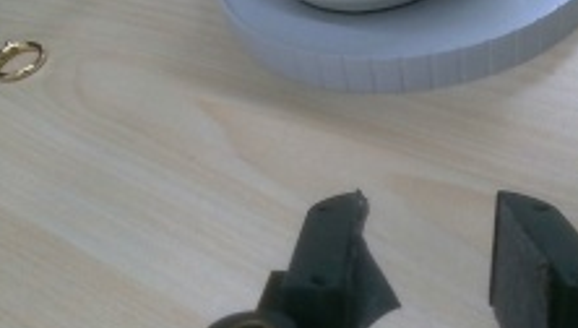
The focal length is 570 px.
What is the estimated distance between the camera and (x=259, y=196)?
184 millimetres

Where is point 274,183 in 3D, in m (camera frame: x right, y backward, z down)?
(-0.004, -0.186, 0.007)

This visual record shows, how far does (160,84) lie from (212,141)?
1.75 inches

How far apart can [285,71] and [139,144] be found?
0.059m

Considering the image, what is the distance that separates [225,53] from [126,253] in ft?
0.316

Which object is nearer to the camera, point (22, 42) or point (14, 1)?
point (22, 42)

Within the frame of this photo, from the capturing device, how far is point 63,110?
24.0 centimetres

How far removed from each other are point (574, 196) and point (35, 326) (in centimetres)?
16.0

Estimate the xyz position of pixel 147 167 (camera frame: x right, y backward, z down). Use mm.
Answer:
(-48, -206, 2)

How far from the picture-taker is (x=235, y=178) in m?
0.192

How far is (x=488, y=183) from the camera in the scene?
16.5 centimetres

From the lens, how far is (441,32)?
0.193 m

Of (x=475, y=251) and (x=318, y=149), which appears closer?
(x=475, y=251)

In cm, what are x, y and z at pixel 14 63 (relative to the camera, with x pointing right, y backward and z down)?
(-11.8, -27.2, -4.3)

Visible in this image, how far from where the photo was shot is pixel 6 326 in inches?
6.91

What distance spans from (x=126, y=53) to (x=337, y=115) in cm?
10.6

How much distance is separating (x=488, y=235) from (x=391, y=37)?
0.266 ft

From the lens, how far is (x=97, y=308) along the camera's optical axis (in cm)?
17.1

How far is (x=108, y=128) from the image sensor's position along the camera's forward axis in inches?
8.89

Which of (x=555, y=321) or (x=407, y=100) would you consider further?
(x=407, y=100)

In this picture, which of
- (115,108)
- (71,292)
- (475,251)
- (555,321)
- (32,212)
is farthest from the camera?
(115,108)

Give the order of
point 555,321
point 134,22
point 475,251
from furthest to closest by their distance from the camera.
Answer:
point 134,22
point 475,251
point 555,321

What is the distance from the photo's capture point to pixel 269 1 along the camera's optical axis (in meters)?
0.229
